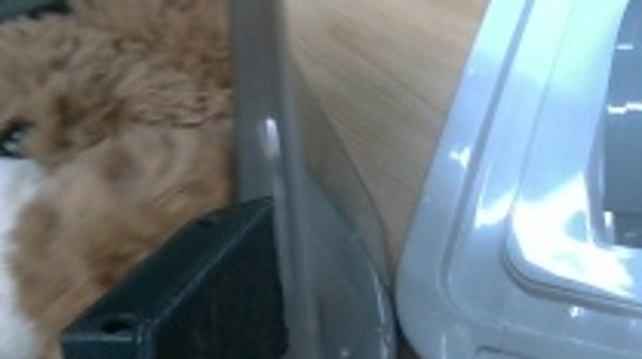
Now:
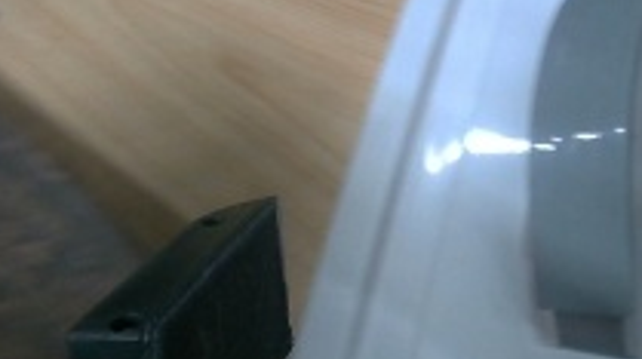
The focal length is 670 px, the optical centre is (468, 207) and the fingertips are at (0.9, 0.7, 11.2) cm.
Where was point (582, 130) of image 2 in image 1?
out of view
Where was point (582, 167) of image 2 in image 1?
out of view
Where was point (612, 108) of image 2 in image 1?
out of view
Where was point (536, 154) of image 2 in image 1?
[608, 114]
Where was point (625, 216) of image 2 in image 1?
out of view
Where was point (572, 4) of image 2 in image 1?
[636, 1]
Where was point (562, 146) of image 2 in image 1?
[630, 109]
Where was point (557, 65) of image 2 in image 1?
[625, 48]
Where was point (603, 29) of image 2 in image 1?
out of view
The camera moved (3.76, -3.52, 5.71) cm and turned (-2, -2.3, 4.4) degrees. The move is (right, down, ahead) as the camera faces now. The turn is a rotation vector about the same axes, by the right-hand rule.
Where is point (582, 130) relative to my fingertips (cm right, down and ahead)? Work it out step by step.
In image 1: out of view, so can't triangulate
Depth ~ 15.0 cm
Right of the camera = (x - centre x) * depth / focal length = (582 - 468) * 15.0 / 670 = 2.6 cm
Down from the camera = (y - centre y) * depth / focal length = (130 - 207) * 15.0 / 670 = -1.7 cm
From the fingertips = (right, down, depth) - fingertips = (2.6, -1.7, 15.0) - (0.9, 0.7, 11.2) = (1.7, -2.4, 3.8) cm
Is that point where the fingertips would close? no
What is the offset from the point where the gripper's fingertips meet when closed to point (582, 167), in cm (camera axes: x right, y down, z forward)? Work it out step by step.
In image 1: out of view, so can't triangulate
Depth ~ 15.0 cm
Right of the camera = (x - centre x) * depth / focal length = (582 - 468) * 15.0 / 670 = 2.6 cm
Down from the camera = (y - centre y) * depth / focal length = (167 - 207) * 15.0 / 670 = -0.9 cm
From the fingertips = (right, down, depth) - fingertips = (2.6, -0.9, 15.0) - (0.9, 0.7, 11.2) = (1.7, -1.6, 3.8) cm
Is that point where the fingertips would close? no
